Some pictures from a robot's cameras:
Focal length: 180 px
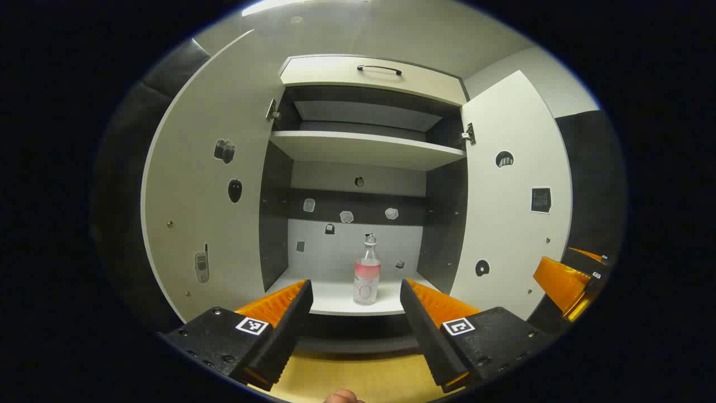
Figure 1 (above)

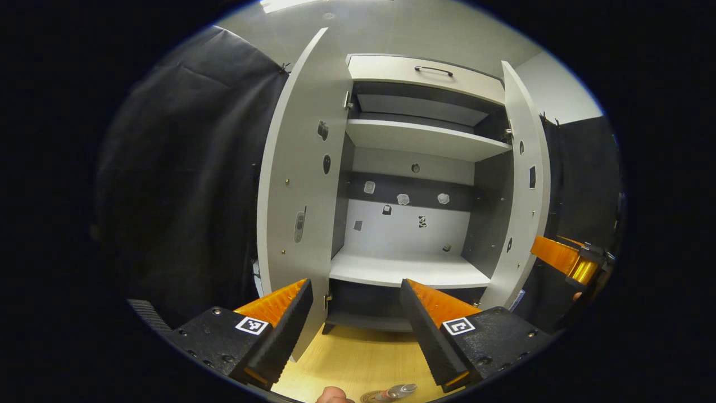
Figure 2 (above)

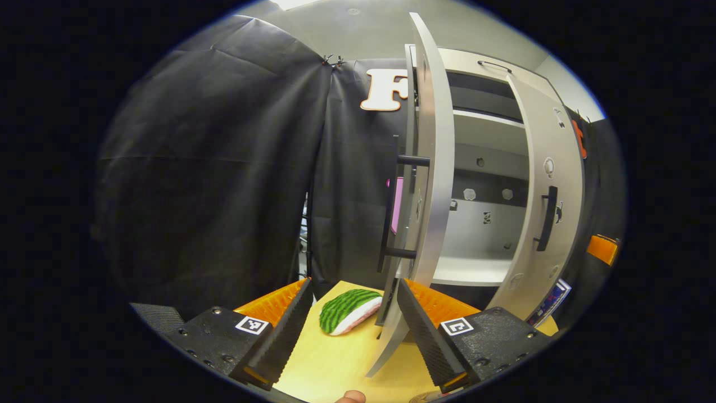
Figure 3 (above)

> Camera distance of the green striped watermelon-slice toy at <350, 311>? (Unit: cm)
~50.6 centimeters.
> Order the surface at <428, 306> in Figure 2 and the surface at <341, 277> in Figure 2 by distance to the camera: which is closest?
The surface at <428, 306> in Figure 2.
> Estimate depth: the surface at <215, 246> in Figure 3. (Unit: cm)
~38.1 centimeters.
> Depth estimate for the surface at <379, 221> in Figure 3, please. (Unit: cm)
~80.8 centimeters.
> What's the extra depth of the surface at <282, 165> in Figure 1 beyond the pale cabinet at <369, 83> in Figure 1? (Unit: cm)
~16.0 centimeters.
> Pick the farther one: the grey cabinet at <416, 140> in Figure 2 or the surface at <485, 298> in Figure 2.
The grey cabinet at <416, 140> in Figure 2.
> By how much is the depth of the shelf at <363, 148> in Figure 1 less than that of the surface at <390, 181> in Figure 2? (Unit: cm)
22.6 centimeters.
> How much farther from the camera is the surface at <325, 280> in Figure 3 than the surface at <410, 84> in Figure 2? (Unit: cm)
48.9 centimeters.
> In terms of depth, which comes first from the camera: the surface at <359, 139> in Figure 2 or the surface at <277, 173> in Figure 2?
The surface at <277, 173> in Figure 2.
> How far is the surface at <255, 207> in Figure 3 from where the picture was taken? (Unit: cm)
~51.8 centimeters.
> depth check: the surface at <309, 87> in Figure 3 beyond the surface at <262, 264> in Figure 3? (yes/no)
Yes.
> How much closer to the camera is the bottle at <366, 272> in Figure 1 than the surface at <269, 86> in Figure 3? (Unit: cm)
8.0 centimeters.
